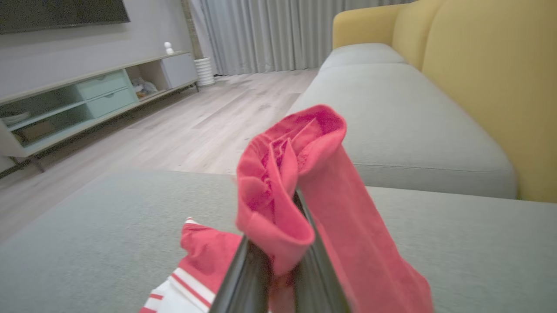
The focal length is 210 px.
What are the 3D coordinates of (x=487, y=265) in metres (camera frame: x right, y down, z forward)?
(0.208, 0.092, 0.203)

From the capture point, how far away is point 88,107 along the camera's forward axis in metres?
1.648

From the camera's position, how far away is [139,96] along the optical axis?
220.5cm

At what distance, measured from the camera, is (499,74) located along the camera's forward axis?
0.508 m

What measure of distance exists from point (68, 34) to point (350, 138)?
8.288ft

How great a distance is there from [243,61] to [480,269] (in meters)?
3.915

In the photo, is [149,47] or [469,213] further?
[149,47]

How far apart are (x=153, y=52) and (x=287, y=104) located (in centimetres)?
187.6

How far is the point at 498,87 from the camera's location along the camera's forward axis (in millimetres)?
511

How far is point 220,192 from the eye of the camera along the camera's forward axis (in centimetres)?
37.2

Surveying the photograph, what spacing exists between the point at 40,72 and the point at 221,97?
4.929 feet

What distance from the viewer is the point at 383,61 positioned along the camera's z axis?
4.267 ft

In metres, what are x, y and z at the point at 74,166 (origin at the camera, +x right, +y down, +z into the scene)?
(-1.416, -0.051, 1.442)

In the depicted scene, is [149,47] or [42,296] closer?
[42,296]

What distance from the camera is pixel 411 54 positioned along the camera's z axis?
129.0cm

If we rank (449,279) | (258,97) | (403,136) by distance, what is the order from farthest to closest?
(258,97) > (403,136) > (449,279)

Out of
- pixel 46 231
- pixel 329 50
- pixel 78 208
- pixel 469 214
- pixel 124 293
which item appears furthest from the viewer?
pixel 329 50

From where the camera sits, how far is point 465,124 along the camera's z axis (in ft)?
1.685

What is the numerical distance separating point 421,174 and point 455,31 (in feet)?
2.492

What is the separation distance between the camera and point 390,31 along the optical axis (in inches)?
81.38

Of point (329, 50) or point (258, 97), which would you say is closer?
point (258, 97)

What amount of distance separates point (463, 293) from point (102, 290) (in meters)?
0.369

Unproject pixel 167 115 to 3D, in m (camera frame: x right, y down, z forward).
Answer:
(-1.117, -0.588, 2.146)
